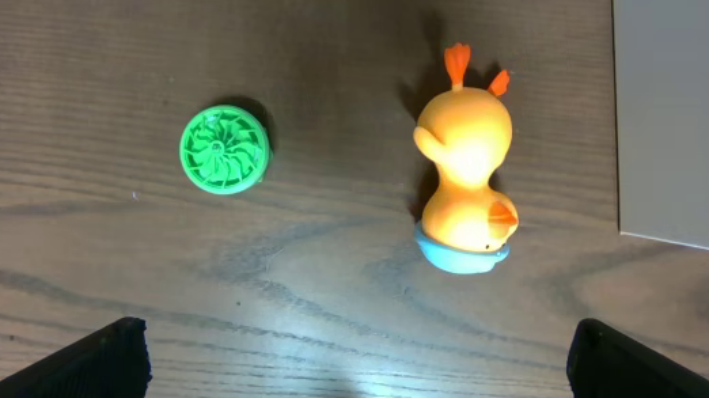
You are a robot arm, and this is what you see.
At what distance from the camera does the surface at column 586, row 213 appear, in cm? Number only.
28.4
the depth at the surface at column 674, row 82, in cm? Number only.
23.3
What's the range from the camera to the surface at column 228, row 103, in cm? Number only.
27.9
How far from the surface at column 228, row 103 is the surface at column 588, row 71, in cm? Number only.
23.2
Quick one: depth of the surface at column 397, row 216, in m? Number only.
0.283
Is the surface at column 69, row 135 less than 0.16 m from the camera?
no
